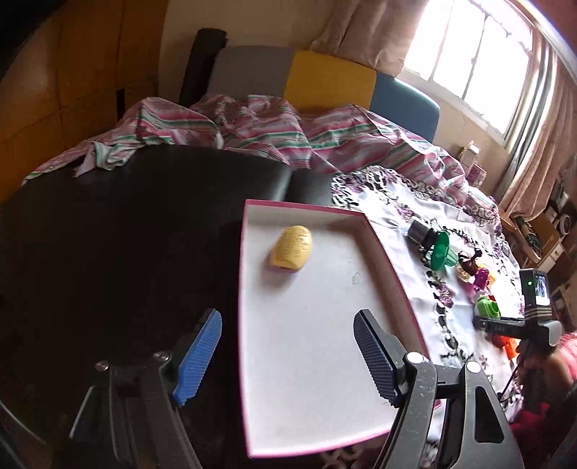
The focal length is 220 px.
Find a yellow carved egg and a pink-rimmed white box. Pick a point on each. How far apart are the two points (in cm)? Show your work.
Yellow carved egg: pixel (291, 251), depth ≈ 24.8 cm
Pink-rimmed white box: pixel (309, 393), depth ≈ 17.0 cm
Offset in the image plane ≈ 12.9 cm
Depth offset = 24.8 - 17.0 = 7.8 cm
Straight-line distance = √(offset in the image plane² + depth offset²) = √(12.9² + 7.8²) = 15.1 cm
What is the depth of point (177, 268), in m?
0.242
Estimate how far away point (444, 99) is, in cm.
83.2
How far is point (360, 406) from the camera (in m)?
0.165
